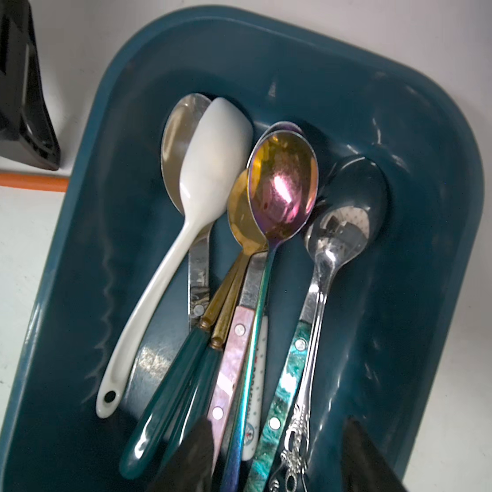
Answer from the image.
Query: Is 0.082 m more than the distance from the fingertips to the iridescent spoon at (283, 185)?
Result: nope
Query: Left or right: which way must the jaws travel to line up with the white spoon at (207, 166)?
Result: left
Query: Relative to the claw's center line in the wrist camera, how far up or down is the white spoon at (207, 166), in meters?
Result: 0.061 m up
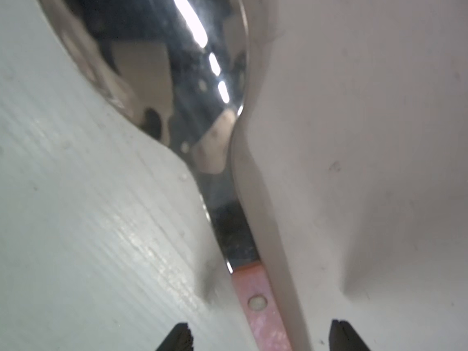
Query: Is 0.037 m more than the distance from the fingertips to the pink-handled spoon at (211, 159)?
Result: nope
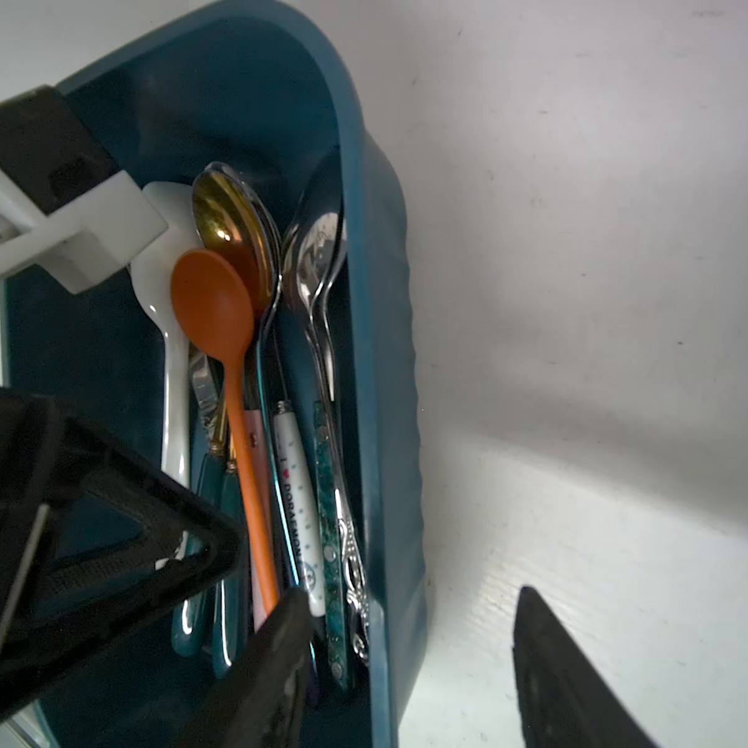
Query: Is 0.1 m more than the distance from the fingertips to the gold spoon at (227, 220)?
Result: nope
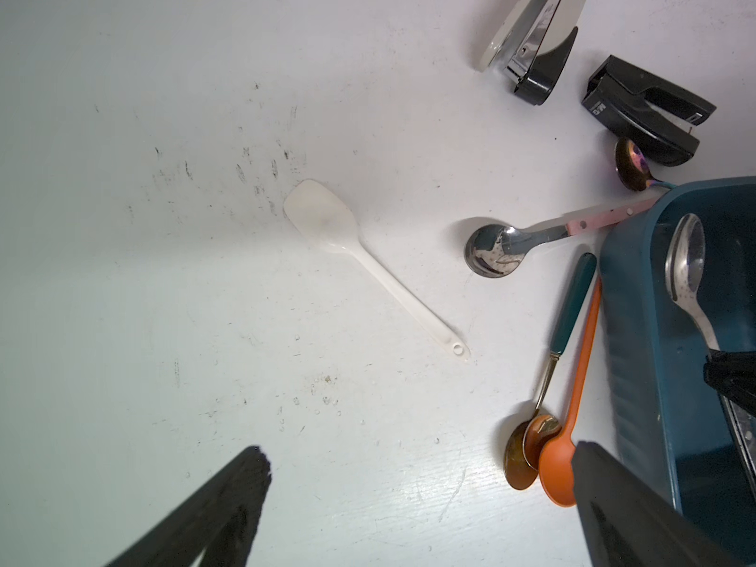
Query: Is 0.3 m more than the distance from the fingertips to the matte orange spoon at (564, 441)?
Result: yep
